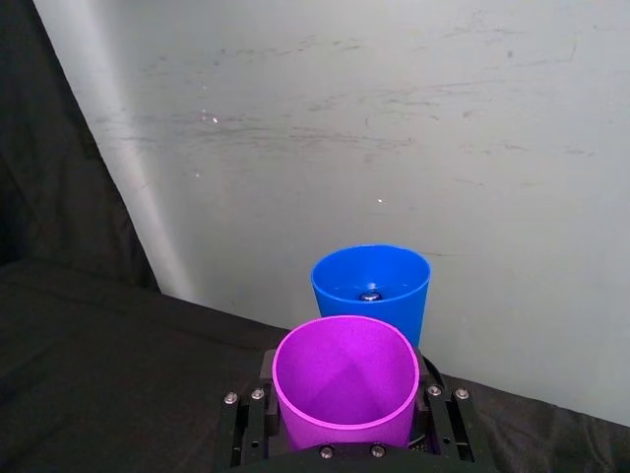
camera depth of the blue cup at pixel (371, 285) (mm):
233
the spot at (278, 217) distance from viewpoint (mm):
780
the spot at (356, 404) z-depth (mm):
165
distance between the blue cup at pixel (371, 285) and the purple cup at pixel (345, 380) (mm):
81
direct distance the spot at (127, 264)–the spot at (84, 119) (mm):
325
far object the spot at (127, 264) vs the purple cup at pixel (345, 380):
spot at (127, 264)
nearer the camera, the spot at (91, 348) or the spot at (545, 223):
spot at (91, 348)
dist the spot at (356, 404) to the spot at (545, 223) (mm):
500
